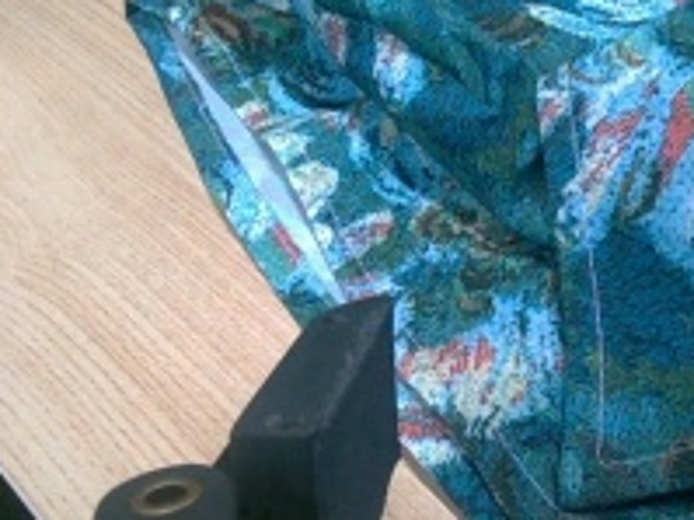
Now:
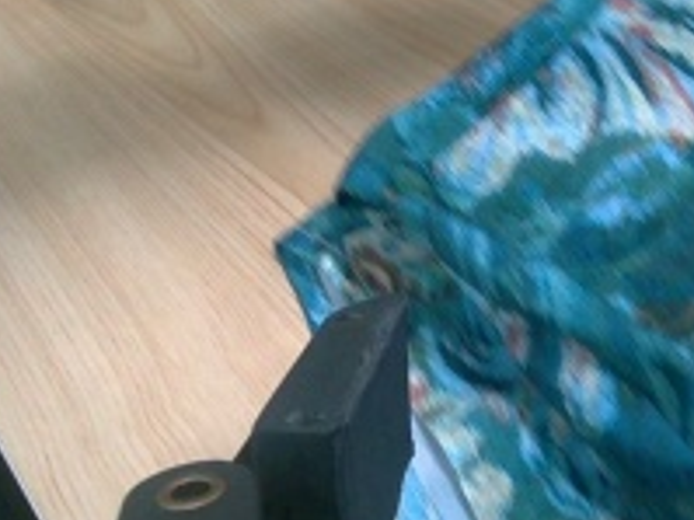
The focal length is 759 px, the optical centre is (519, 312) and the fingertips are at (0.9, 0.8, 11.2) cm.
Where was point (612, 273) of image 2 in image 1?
[440, 0]
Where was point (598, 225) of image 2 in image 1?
out of view
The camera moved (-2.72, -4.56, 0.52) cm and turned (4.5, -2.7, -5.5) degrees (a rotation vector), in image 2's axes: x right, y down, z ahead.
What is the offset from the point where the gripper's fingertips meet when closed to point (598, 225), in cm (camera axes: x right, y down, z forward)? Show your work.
Match in image 1: out of view, so can't triangulate
Depth by eye ≈ 18.2 cm
Right of the camera = (x - centre x) × depth / focal length = (598 - 519) × 18.2 / 759 = 1.9 cm
Down from the camera = (y - centre y) × depth / focal length = (225 - 312) × 18.2 / 759 = -2.1 cm
Offset = (right, down, depth) - fingertips = (1.9, -2.1, 18.2) - (0.9, 0.8, 11.2) = (1.0, -2.9, 7.0) cm
Is that point where the fingertips would close? no
